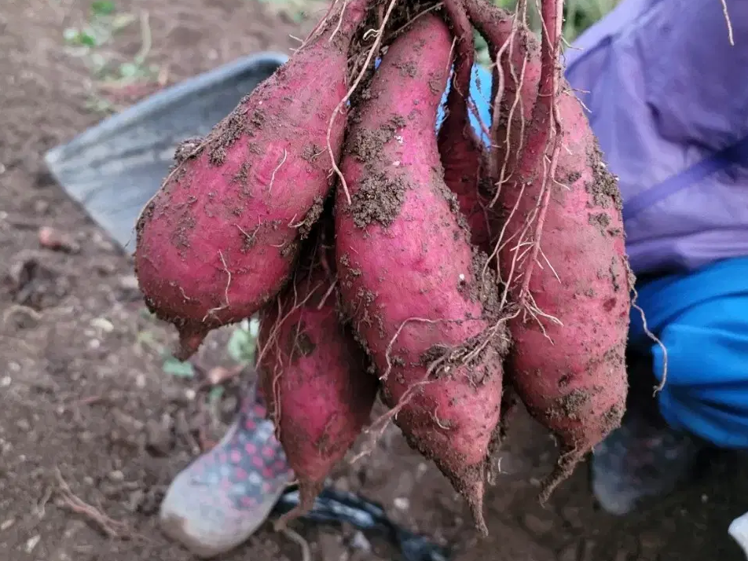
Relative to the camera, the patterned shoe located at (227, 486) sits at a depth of 24.5in.
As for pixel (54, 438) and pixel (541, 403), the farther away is pixel (54, 438).
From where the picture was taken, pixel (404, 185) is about 17.3in away.
